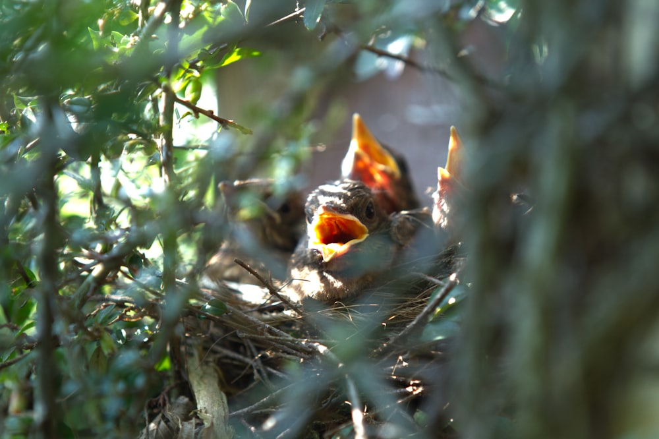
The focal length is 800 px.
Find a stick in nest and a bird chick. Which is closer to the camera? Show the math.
Stick in nest: at (420, 316), depth ~ 28.5 cm
Bird chick: at (342, 242), depth ~ 39.1 cm
Comparison: 28.5 < 39.1
Answer: stick in nest
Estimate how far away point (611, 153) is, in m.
0.210
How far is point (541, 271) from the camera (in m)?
0.208
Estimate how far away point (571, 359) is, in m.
0.207
